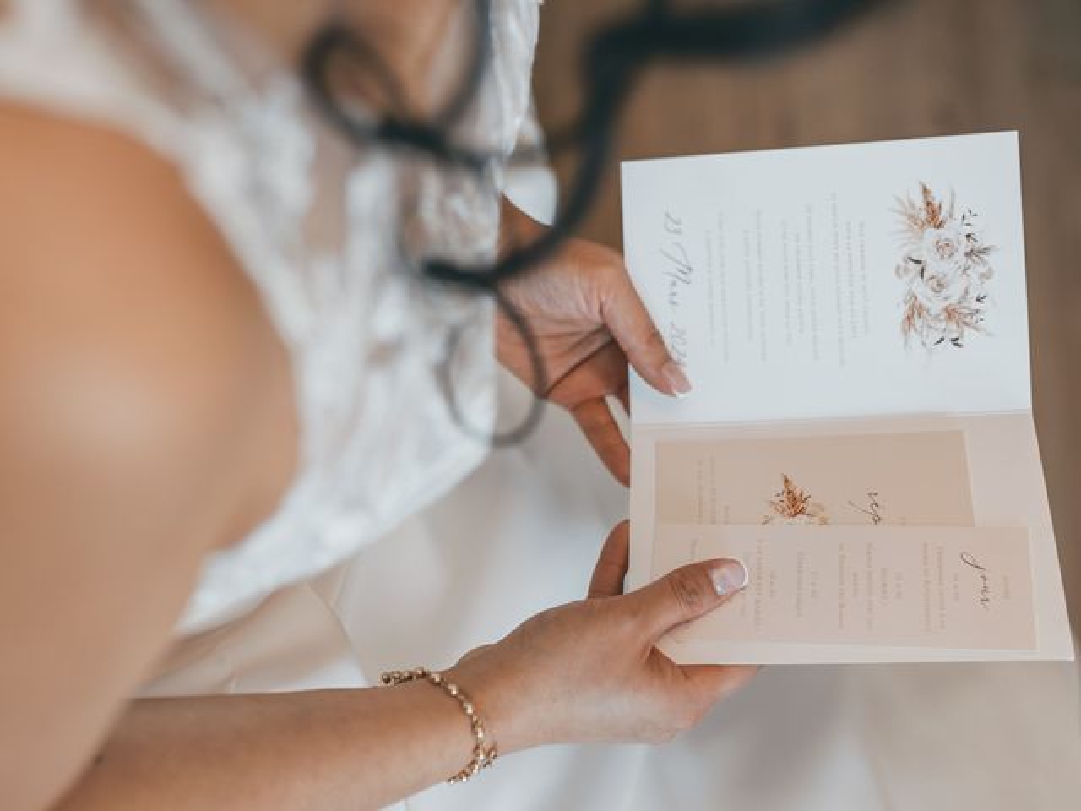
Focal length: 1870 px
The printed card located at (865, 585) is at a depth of 80.1 centimetres.
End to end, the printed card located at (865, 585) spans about 16.1 centimetres.
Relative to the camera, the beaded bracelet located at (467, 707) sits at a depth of 80.7 centimetres.
